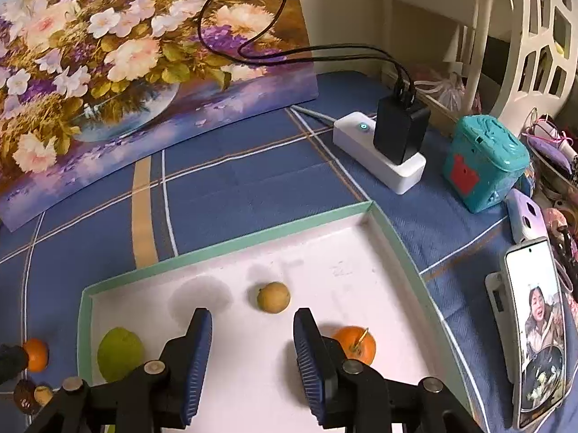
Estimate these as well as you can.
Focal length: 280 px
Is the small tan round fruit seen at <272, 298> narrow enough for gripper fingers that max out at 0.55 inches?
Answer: No
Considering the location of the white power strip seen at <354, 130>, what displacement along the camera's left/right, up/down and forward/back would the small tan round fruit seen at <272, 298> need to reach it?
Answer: Right 4.1 inches, up 6.9 inches and forward 2.9 inches
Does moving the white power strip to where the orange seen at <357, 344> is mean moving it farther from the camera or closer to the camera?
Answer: Closer
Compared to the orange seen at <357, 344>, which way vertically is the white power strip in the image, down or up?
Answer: Up
